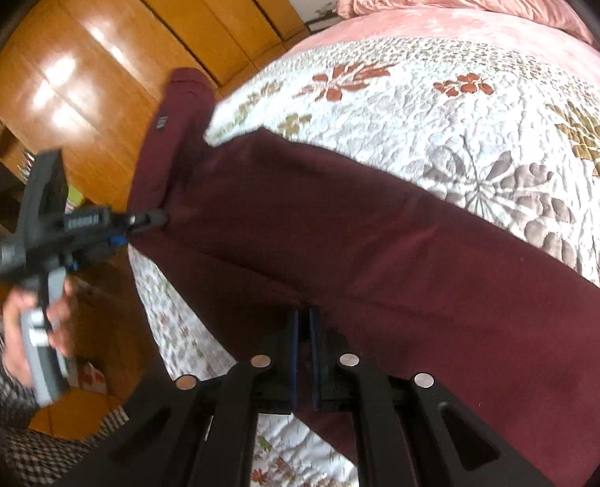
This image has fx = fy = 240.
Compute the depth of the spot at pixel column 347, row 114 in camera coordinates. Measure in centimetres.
28.4
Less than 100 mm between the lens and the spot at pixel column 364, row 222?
no
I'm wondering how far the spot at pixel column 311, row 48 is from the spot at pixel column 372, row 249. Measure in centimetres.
71.2
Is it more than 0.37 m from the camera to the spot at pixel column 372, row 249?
no
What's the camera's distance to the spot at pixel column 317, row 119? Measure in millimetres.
309
